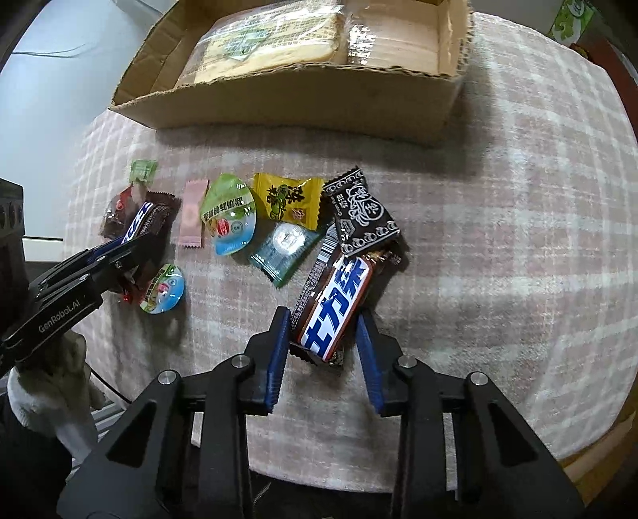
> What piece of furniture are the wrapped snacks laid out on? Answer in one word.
Table
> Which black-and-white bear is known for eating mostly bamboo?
The giant panda
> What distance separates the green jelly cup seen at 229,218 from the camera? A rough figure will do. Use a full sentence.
The distance from the camera to the green jelly cup seen at 229,218 is 5 inches.
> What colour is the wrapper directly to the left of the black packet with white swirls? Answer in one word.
Yellow
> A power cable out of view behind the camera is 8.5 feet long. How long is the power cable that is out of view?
8.5 feet
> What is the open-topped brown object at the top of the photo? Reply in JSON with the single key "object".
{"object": "cardboard box"}
